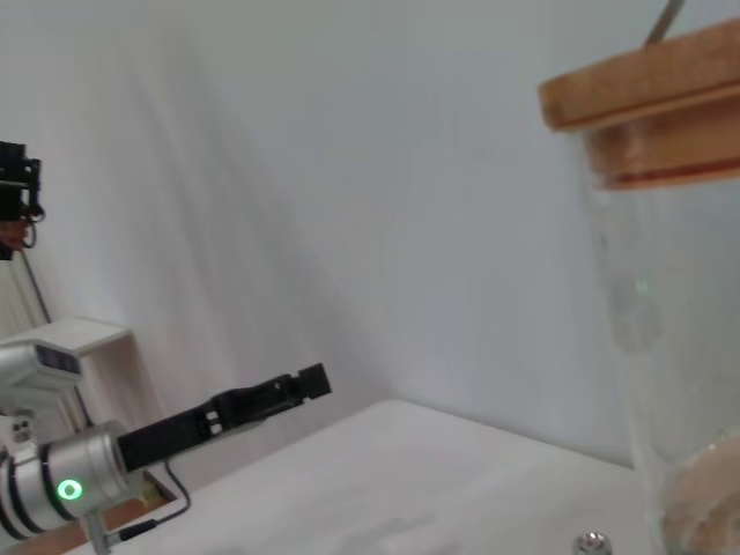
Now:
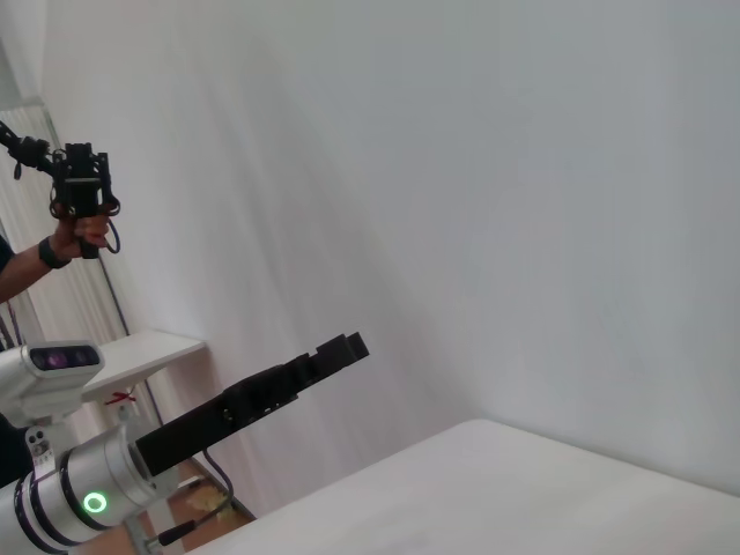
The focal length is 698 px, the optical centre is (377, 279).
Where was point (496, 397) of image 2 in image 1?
[407, 377]
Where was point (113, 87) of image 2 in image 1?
[32, 70]
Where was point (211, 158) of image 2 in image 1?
[133, 145]
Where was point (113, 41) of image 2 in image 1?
[32, 23]
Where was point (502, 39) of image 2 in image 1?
[407, 45]
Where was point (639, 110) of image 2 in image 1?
[525, 116]
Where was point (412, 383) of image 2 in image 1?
[331, 366]
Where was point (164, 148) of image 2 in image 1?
[85, 133]
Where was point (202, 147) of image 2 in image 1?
[124, 134]
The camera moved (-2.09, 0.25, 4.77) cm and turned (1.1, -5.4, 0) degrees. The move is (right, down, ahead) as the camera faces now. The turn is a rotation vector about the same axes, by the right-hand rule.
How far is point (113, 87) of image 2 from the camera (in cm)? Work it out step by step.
In image 1: (32, 70)
Lens distortion: small
Without the rotation = (32, 70) rotated by (-1.1, 5.4, 0) degrees = (112, 93)
Disparity in y = 93 − 87 = 6 px, too small to triangulate
Depth by eye ≈ 183.9 cm
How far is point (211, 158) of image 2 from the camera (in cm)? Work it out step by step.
In image 1: (133, 145)
Lens distortion: small
Without the rotation = (133, 145) rotated by (-1.1, 5.4, 0) degrees = (205, 162)
Disparity in x = 205 − 211 = -6 px, too small to triangulate
Depth by eye ≈ 140.5 cm
